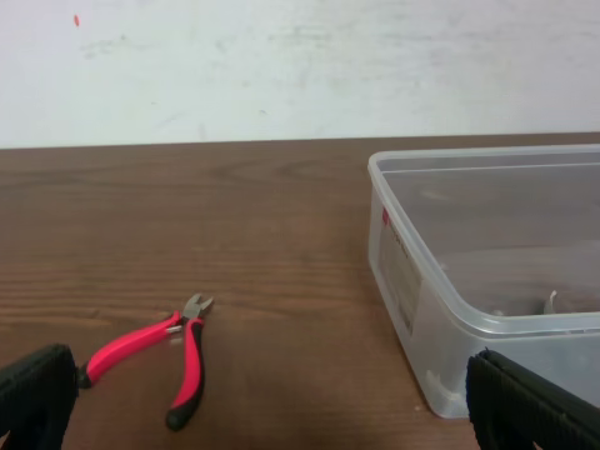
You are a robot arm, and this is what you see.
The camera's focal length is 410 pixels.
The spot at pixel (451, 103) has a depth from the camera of 59.4 cm.
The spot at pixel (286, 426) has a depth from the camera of 24.3 cm.
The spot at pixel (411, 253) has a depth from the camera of 23.2 cm.
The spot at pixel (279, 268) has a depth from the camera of 36.3 cm.
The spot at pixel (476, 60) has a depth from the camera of 56.5 cm.
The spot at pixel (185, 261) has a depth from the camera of 36.6 cm.
